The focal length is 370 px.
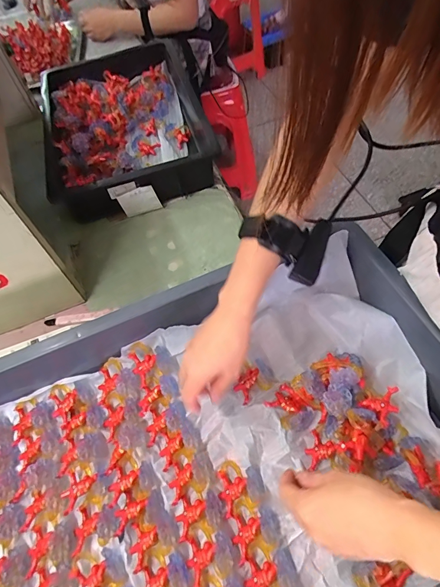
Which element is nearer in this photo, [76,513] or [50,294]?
[76,513]

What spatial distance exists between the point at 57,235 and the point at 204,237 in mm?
278

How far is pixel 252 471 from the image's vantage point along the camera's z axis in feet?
1.412

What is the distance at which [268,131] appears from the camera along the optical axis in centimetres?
218.3

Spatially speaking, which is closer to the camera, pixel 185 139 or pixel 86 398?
pixel 86 398

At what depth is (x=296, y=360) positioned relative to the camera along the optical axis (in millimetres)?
490

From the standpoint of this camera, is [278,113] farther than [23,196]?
Yes

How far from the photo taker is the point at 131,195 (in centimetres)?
69.5

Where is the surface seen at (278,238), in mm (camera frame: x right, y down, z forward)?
(60, -56, 380)

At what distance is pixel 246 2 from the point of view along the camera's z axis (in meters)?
2.312

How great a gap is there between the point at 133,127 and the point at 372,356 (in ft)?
2.349

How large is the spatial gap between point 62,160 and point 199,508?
2.138 feet

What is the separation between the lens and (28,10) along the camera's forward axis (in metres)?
1.223

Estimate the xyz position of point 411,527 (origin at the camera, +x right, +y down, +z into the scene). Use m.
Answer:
(0.138, 0.169, 0.267)

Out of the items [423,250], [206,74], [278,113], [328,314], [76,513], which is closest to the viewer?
[423,250]

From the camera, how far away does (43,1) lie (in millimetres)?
1193

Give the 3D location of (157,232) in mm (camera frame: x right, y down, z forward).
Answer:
(-117, -114, 698)

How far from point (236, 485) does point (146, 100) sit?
0.839m

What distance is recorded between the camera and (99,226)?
0.726 meters

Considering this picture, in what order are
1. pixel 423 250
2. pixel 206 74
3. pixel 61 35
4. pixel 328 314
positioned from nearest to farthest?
pixel 423 250
pixel 328 314
pixel 61 35
pixel 206 74

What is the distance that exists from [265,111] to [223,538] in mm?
2463

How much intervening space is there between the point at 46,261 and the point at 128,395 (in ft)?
0.742

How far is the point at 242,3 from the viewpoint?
228.5cm
